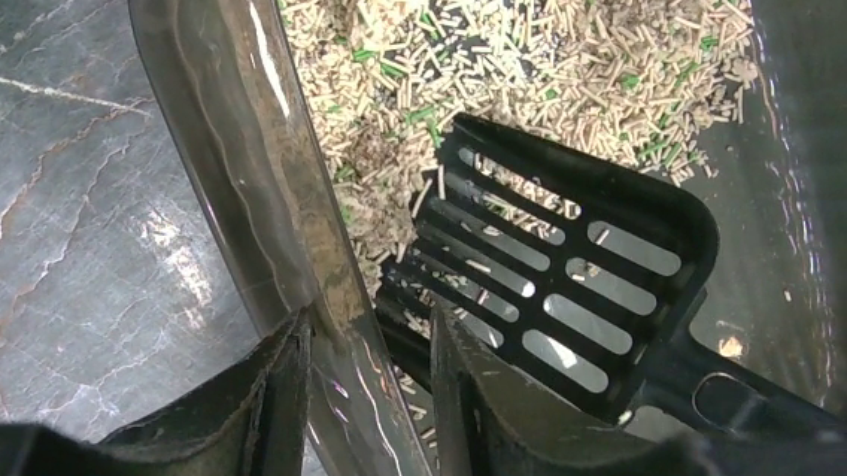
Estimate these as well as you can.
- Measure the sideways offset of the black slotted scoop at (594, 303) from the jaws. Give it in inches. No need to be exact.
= 3 to the right
